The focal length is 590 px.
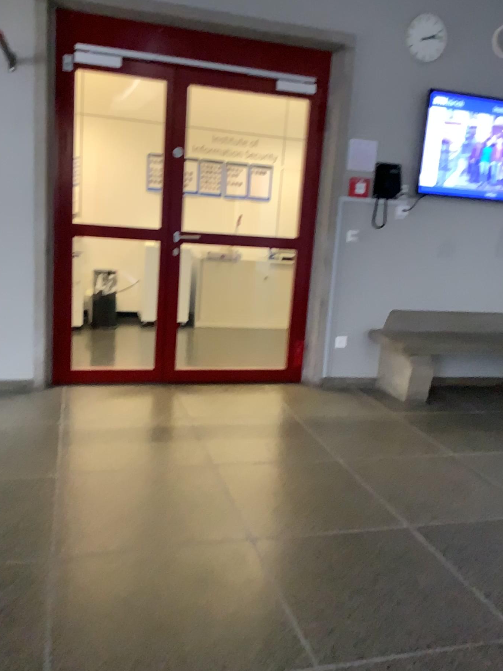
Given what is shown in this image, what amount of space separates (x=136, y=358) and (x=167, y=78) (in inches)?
76.5

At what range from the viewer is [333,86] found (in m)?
4.01

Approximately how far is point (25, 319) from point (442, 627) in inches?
118

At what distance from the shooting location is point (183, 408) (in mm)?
3675

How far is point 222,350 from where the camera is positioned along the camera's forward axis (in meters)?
4.70

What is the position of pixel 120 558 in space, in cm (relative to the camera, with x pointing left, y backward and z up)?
(46, -207, -78)

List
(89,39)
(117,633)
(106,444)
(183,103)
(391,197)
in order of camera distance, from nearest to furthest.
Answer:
(117,633) → (106,444) → (89,39) → (183,103) → (391,197)

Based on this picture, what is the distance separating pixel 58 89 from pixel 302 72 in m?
1.63

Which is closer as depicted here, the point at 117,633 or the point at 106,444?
the point at 117,633

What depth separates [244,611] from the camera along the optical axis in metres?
1.85

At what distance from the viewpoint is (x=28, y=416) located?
131 inches

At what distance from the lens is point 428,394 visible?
4.24 meters

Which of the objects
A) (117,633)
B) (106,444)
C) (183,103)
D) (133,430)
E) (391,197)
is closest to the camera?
(117,633)

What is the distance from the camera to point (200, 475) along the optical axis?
278 centimetres

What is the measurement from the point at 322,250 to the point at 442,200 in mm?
1019

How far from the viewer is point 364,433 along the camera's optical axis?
3.50 m

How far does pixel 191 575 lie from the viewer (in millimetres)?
2016

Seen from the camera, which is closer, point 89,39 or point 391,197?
point 89,39

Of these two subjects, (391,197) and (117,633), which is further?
(391,197)

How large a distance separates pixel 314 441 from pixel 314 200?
5.94 ft

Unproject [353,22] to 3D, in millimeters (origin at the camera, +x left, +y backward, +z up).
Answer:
(-695, -3978, 2139)

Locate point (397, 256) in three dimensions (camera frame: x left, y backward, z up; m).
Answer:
(-1.11, -4.45, 0.60)

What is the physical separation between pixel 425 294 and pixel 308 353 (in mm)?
1042
